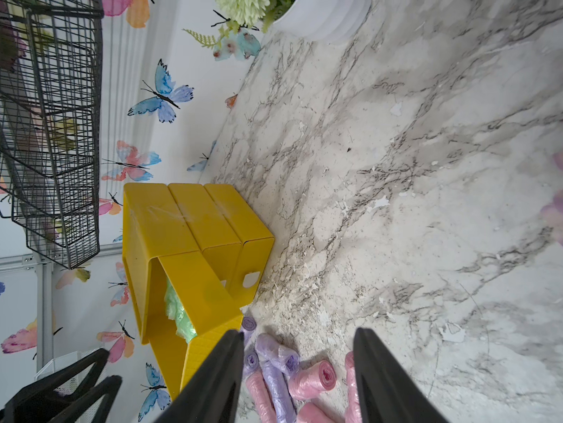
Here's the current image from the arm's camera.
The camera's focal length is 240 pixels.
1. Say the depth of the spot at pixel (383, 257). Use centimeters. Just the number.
30.5
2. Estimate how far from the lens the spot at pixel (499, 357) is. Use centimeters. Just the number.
21.9
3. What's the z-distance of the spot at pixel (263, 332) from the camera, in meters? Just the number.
0.534
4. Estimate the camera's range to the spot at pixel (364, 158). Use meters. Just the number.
0.318
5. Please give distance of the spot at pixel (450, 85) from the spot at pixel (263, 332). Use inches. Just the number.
20.6
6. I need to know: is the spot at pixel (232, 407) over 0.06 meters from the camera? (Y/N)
Y
